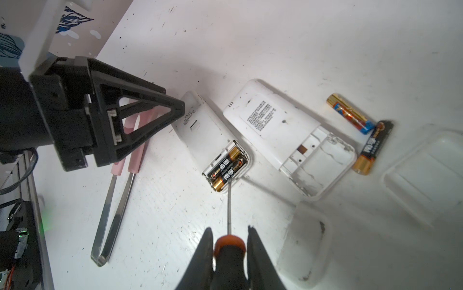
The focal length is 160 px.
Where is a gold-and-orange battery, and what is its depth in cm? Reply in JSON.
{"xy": [370, 151], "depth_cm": 12.4}
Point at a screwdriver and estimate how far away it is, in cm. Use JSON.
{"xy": [229, 279], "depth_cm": 6.6}
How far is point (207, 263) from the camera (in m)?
0.070
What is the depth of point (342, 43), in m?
0.168
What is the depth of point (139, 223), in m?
0.213
